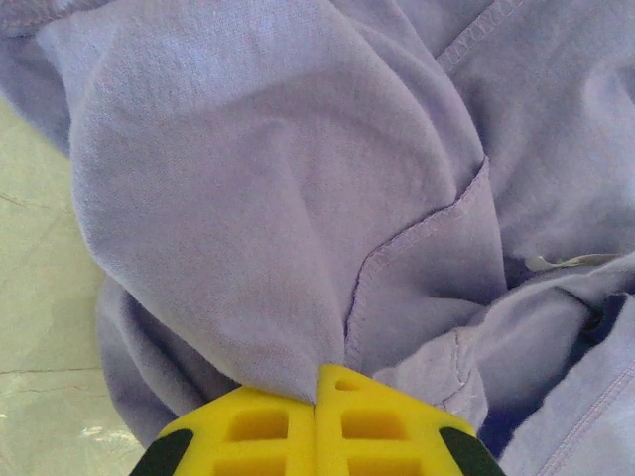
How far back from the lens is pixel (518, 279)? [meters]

0.174

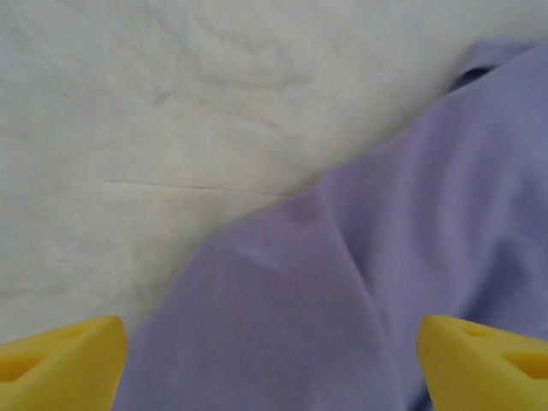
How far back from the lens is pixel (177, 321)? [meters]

0.164

